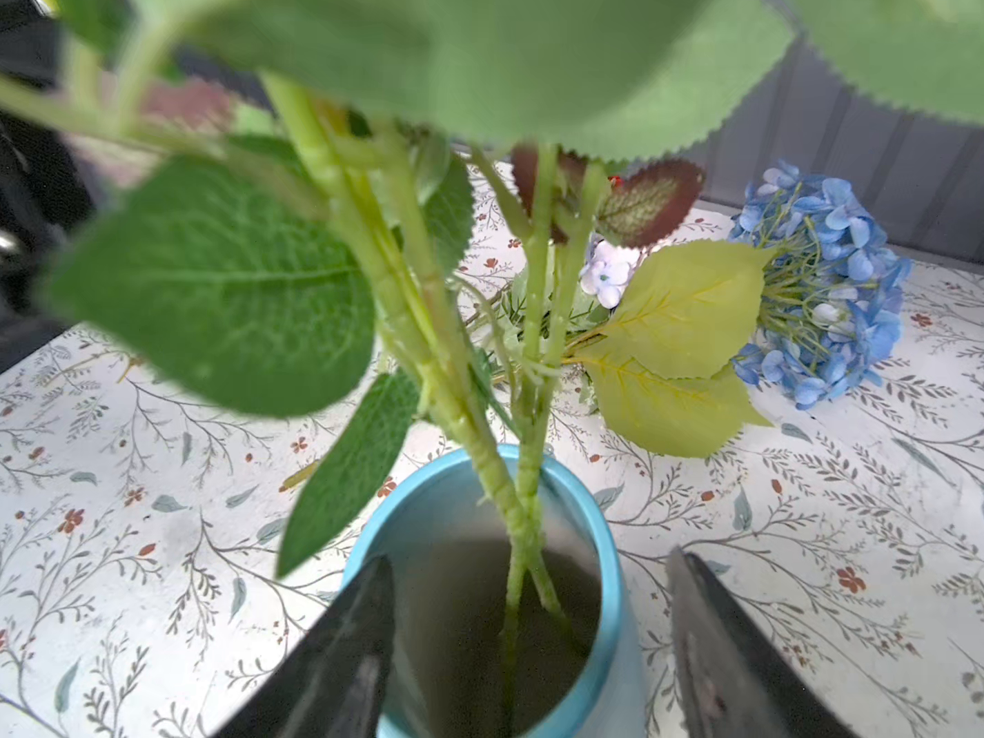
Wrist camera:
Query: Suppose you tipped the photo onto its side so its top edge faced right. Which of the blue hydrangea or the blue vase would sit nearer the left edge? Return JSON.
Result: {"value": "the blue vase"}
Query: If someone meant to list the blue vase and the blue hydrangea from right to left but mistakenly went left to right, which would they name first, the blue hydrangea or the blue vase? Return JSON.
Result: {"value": "the blue vase"}
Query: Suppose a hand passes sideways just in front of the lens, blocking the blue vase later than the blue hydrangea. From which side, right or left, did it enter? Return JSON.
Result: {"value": "right"}
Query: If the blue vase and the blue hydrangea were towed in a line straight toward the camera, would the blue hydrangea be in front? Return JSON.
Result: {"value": "no"}
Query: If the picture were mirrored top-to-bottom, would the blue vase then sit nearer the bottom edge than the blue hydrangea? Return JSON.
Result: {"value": "no"}
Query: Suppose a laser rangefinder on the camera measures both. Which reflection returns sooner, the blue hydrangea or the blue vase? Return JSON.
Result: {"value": "the blue vase"}
